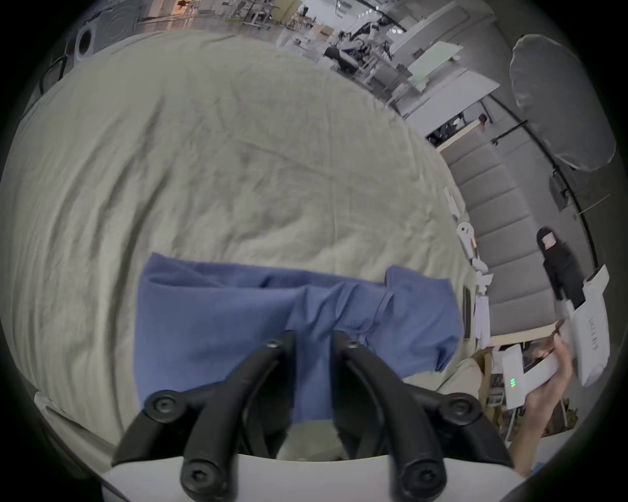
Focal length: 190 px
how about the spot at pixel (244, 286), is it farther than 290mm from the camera no
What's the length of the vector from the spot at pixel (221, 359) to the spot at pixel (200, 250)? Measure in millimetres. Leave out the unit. 93
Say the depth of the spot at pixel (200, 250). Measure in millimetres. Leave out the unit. 143
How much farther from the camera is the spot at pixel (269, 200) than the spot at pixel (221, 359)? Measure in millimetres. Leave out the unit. 71
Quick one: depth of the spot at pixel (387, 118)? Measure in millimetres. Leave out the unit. 555
